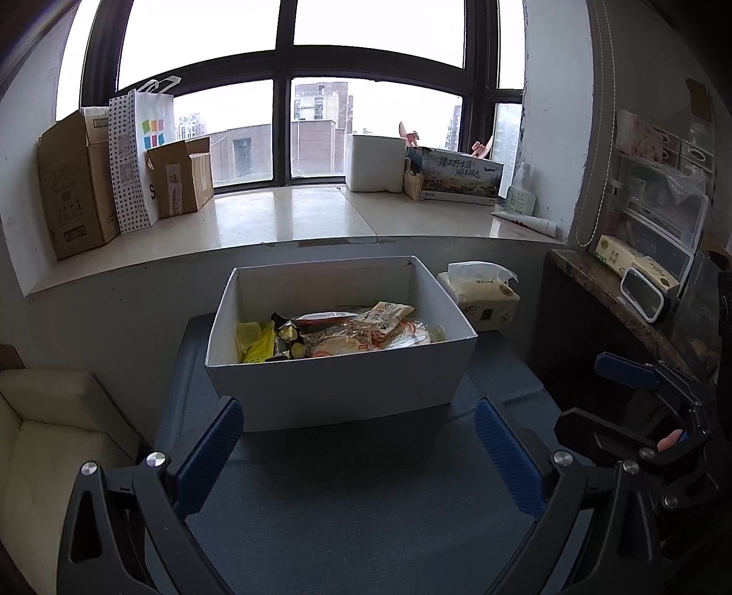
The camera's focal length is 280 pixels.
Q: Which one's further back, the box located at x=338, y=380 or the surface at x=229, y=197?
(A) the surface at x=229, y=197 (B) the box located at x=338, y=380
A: (A) the surface at x=229, y=197
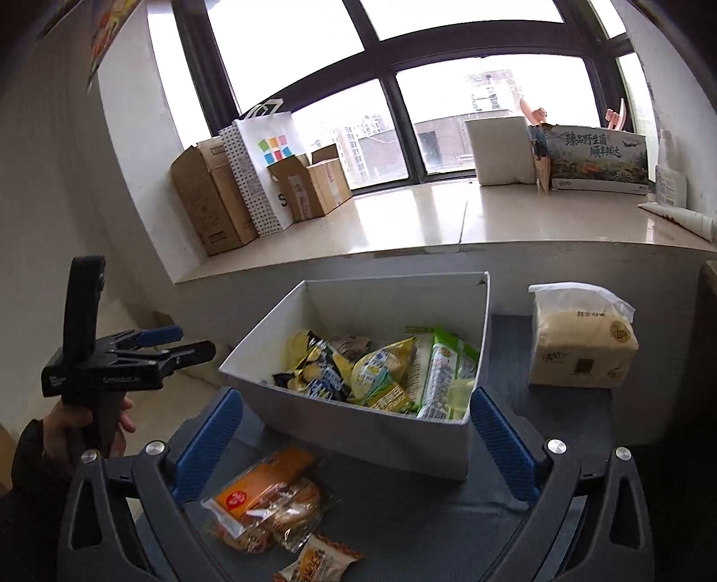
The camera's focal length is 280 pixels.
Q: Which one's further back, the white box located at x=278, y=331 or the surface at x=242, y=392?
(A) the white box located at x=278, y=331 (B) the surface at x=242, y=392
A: (A) the white box located at x=278, y=331
